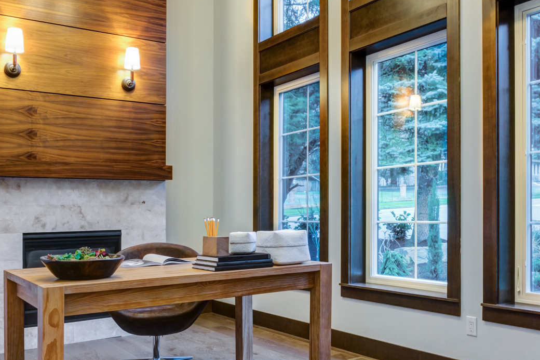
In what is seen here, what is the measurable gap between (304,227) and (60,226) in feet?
6.42

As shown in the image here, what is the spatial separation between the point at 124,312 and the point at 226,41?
313 centimetres

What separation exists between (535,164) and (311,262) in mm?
1321

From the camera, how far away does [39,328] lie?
6.43 feet

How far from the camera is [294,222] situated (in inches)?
183

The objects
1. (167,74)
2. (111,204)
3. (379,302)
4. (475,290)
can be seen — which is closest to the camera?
(475,290)

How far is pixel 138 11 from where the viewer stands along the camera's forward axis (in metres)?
4.51

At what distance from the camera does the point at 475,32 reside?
3.18m

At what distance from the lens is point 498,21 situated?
121 inches

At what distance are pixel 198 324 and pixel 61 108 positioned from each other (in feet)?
7.11

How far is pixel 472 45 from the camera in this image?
10.5ft

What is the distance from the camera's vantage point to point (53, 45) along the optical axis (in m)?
4.05

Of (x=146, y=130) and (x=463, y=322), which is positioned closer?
(x=463, y=322)

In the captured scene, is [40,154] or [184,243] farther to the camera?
[184,243]

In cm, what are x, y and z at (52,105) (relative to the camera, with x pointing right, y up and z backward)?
(-163, 55, -400)

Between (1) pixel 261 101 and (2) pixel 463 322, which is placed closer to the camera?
(2) pixel 463 322

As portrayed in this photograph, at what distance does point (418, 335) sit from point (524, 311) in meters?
0.74

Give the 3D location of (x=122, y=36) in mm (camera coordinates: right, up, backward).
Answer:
(-1207, 1163, -4416)

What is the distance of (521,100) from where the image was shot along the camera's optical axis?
306cm

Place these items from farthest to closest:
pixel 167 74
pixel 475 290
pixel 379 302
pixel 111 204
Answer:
pixel 167 74, pixel 111 204, pixel 379 302, pixel 475 290

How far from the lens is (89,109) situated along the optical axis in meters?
4.18

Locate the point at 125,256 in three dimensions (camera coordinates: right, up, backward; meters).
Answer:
(-0.91, -0.48, -3.35)

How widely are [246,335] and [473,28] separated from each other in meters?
2.27
